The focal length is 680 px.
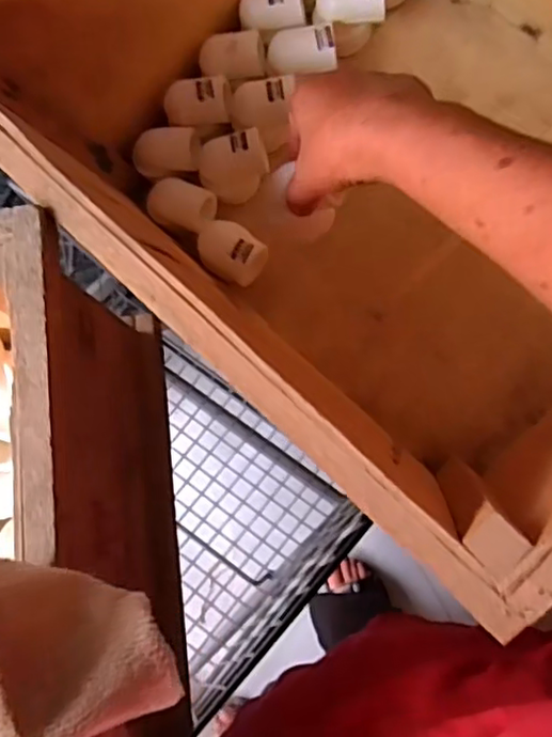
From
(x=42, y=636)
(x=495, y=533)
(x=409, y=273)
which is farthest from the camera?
(x=409, y=273)

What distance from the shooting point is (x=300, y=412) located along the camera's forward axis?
11.93 inches

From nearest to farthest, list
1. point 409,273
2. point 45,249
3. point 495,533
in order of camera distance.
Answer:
1. point 495,533
2. point 45,249
3. point 409,273

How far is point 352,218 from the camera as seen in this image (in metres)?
0.53

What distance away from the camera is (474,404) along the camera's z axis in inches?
20.72

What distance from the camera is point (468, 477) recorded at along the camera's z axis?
510 mm

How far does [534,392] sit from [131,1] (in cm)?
40.3

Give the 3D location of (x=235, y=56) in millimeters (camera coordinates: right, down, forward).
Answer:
(-32, -247, 527)

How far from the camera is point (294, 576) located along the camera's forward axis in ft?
1.79

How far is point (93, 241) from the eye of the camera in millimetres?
326

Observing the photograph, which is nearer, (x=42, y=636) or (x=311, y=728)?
(x=42, y=636)

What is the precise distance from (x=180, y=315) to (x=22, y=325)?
7.5 centimetres

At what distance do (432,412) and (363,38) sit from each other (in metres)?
0.31

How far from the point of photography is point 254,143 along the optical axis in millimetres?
510

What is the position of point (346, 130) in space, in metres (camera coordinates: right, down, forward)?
(0.034, -0.115, 0.325)

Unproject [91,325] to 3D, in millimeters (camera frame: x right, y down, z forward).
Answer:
(-119, -28, 434)

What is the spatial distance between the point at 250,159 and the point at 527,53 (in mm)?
233

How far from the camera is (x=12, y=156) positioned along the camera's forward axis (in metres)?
0.34

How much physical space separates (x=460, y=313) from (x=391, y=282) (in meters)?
0.06

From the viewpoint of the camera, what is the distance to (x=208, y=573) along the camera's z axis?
544 mm

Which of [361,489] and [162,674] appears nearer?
[162,674]

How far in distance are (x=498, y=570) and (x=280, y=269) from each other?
1.047 feet

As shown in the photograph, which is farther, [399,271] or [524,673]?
[399,271]
